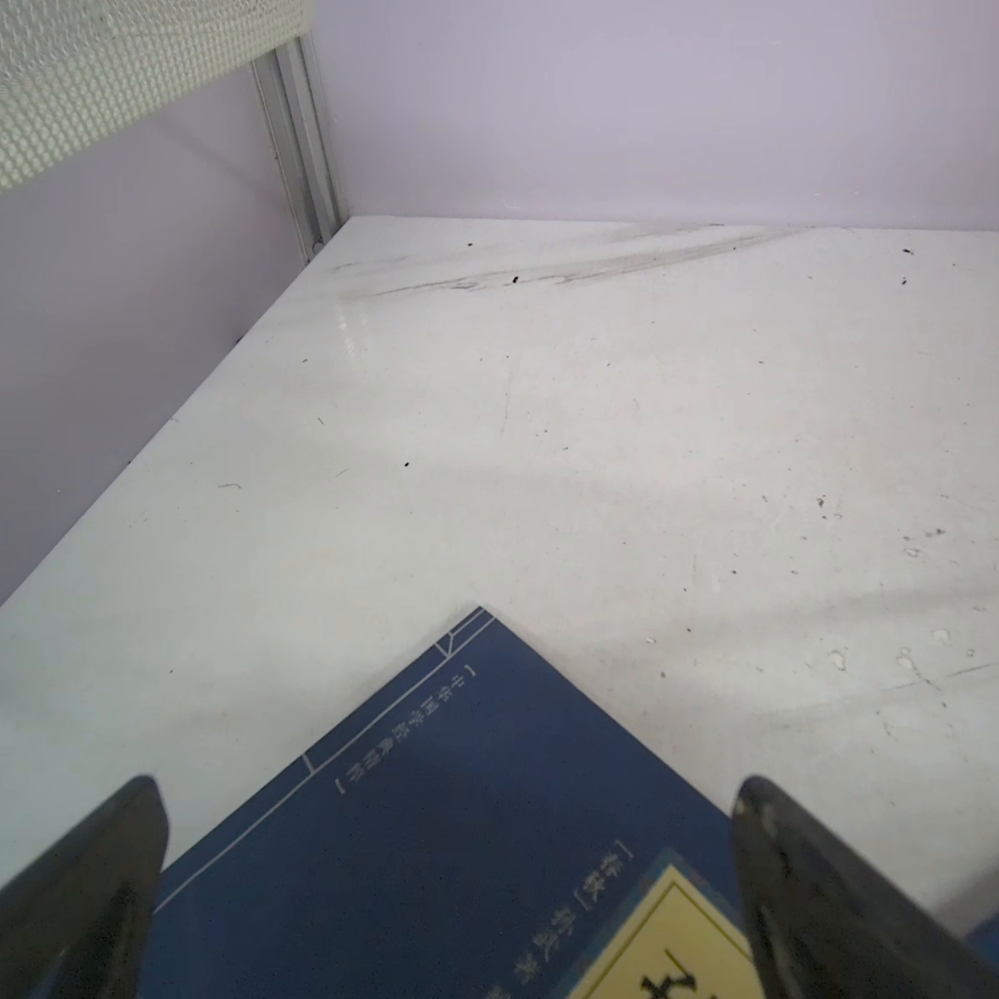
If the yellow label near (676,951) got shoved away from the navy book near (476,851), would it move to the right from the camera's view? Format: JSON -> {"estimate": "yes"}
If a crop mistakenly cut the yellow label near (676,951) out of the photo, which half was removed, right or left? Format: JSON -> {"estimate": "right"}
